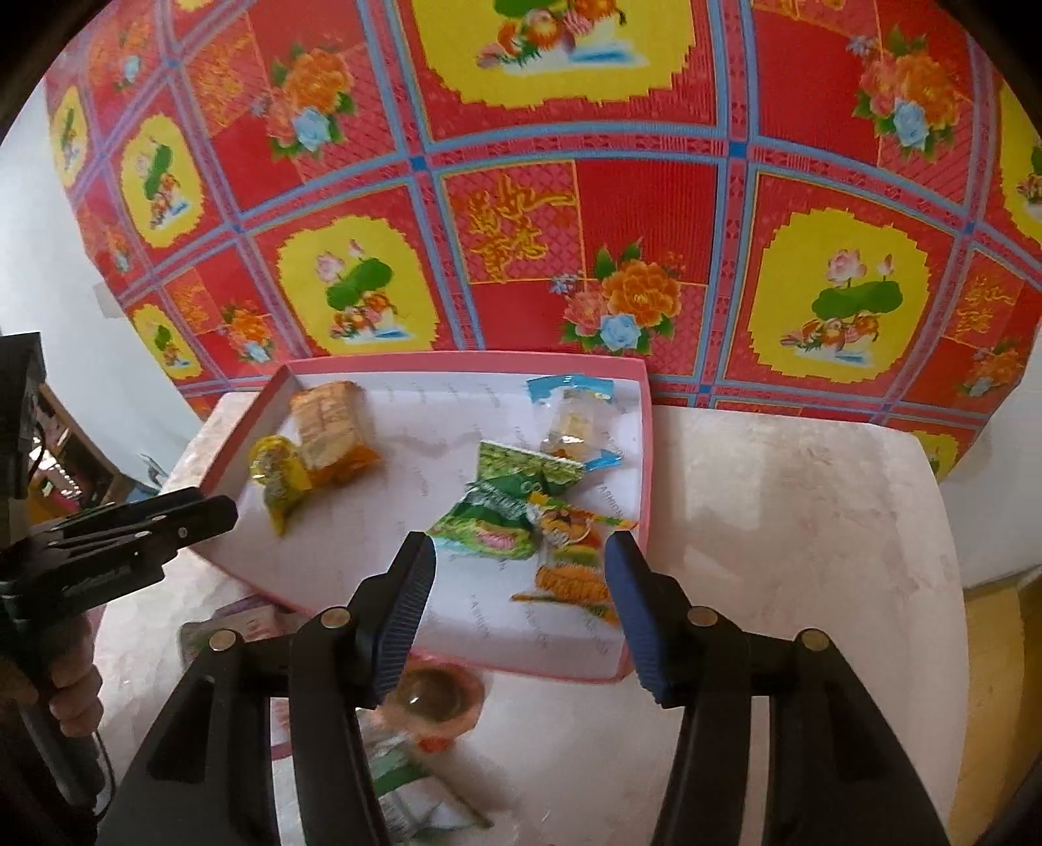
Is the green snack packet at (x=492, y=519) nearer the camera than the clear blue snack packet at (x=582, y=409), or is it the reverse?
the green snack packet
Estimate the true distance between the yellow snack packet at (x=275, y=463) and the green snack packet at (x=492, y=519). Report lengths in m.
approx. 0.158m
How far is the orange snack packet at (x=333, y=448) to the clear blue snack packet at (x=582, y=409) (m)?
approx. 0.151m
